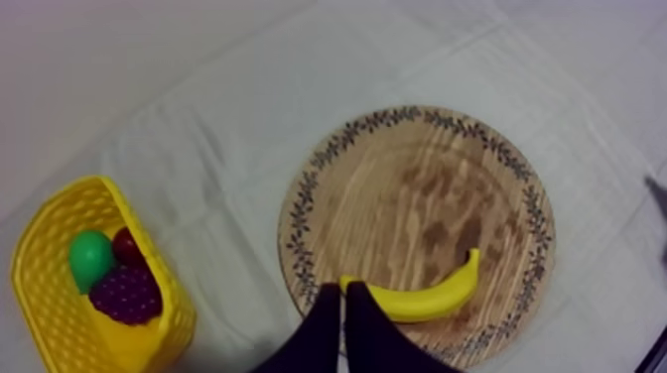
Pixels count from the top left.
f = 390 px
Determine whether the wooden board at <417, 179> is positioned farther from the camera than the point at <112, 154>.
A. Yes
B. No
B
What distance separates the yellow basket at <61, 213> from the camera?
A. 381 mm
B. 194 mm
A
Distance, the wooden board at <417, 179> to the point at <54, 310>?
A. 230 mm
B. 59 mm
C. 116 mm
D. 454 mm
D
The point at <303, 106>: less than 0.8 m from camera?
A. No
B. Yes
B
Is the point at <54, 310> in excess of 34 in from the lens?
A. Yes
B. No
B
